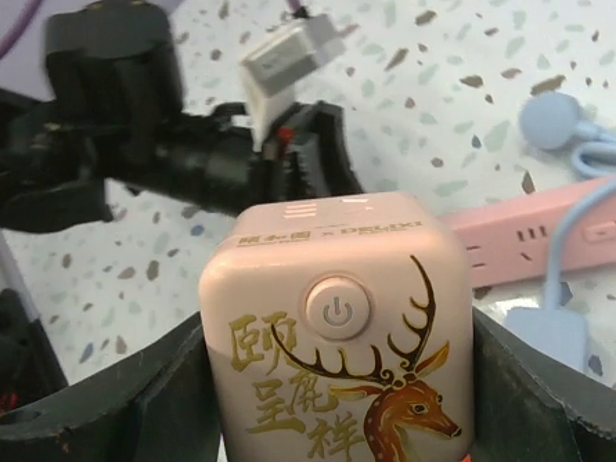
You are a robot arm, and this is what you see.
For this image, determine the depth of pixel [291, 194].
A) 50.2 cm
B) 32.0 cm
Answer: B) 32.0 cm
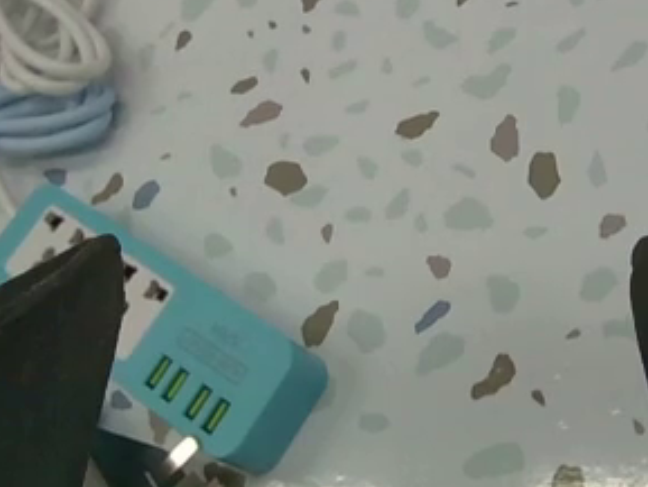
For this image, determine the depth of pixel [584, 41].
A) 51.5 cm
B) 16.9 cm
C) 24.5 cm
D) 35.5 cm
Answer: D) 35.5 cm
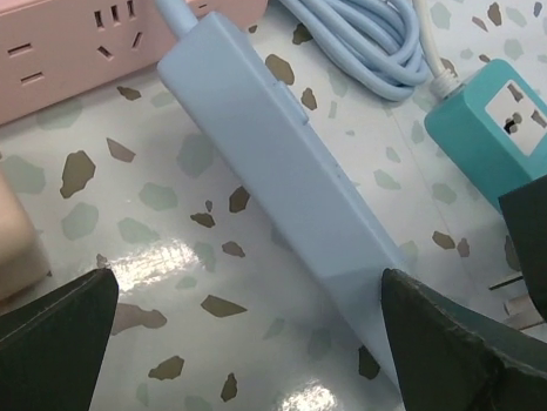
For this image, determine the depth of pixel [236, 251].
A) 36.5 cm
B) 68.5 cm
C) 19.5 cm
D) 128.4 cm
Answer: C) 19.5 cm
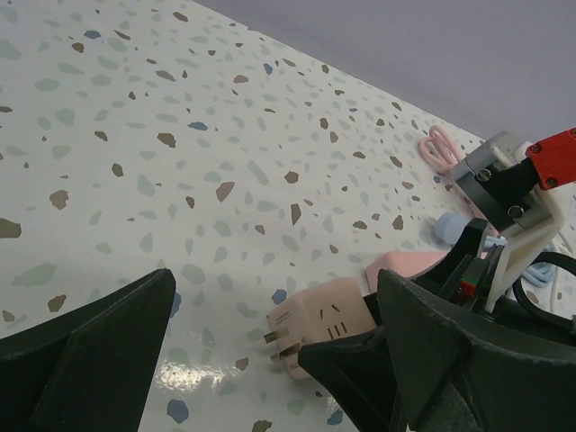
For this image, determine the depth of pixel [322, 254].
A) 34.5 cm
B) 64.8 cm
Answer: A) 34.5 cm
